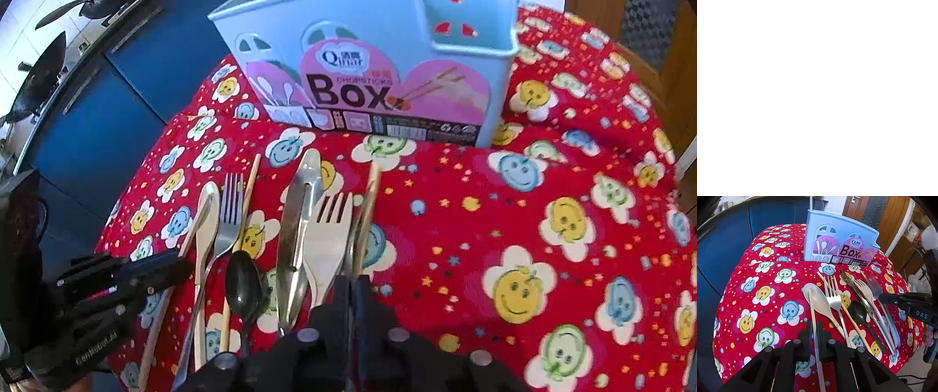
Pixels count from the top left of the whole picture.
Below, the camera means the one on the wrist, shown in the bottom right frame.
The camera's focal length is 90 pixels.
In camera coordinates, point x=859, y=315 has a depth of 13.1 cm.
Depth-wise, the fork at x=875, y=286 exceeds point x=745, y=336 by 7.7 cm.
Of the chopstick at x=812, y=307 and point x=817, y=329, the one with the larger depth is the chopstick at x=812, y=307.
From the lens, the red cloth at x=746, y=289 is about 13.6 cm away.
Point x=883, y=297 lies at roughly 14.0 cm from the camera.
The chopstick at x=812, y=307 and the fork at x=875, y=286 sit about 14.9 cm from each other.
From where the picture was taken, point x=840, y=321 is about 13.3 cm away.
